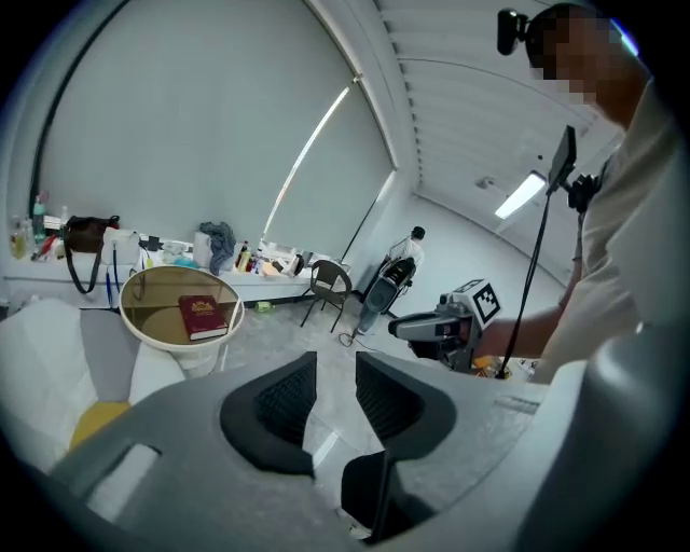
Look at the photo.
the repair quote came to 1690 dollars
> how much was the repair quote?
the repair quote was 1690 dollars.
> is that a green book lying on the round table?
no, it's dark red
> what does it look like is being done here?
someone seems to be using hand-held grippers in a room, maybe to handle things on a small table.
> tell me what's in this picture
a fisheye view past dark gripper jaws shows a room with a small round table, a cluttered ledge under big window shades, a chair, and people with hand-held gear.
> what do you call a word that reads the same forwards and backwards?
it's called a palindrome.
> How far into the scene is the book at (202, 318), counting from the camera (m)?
Roughly 0.52 m.
